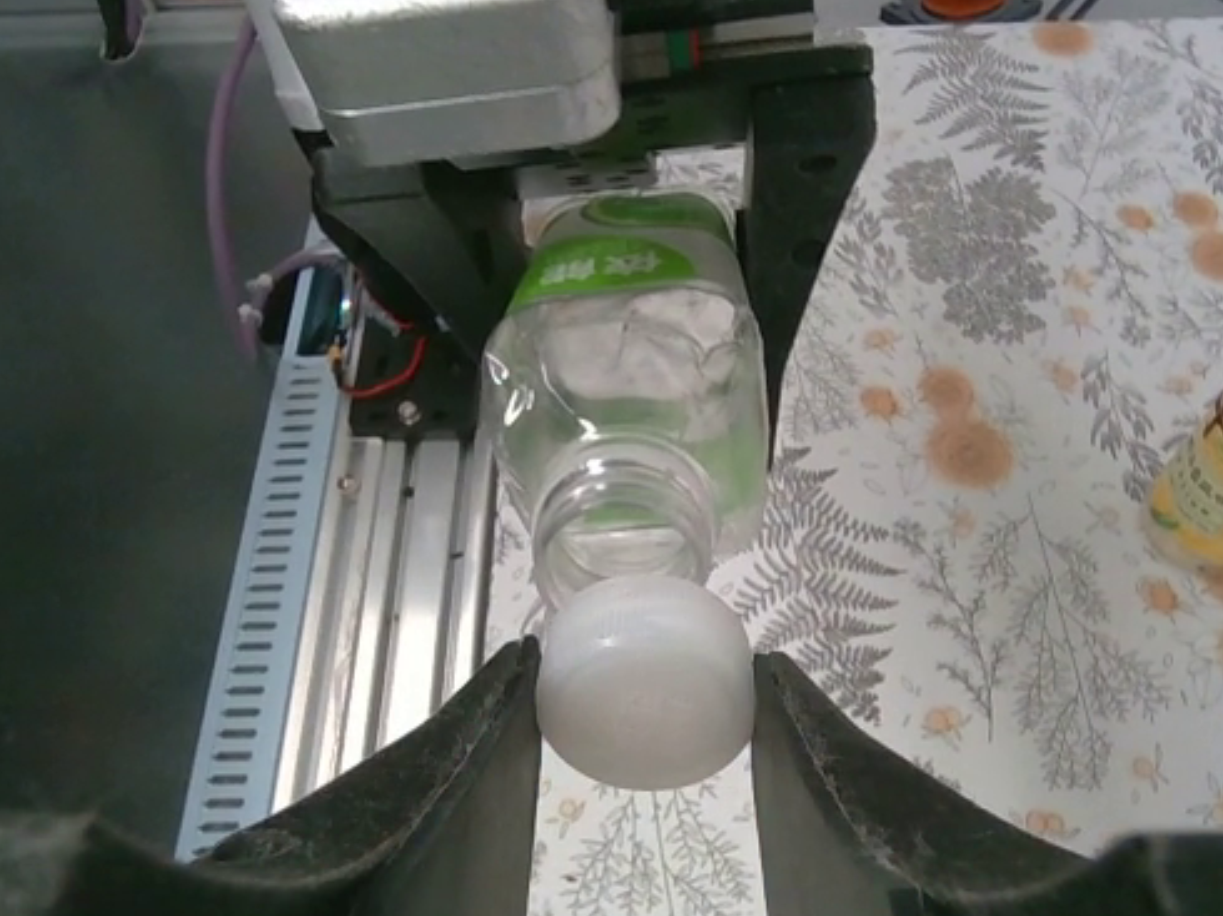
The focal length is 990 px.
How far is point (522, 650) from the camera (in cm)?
14.2
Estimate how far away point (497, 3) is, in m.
0.119
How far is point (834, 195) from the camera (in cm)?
19.7
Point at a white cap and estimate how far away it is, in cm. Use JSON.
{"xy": [645, 680], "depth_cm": 13.4}
